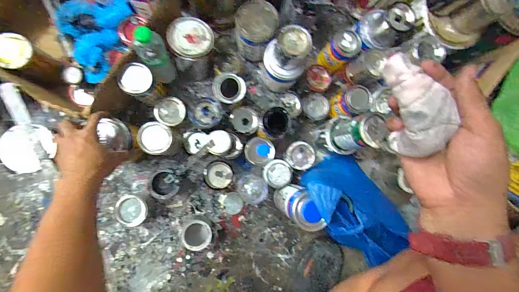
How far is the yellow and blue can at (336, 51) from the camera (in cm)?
66.5
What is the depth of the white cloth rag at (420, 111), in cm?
24.0
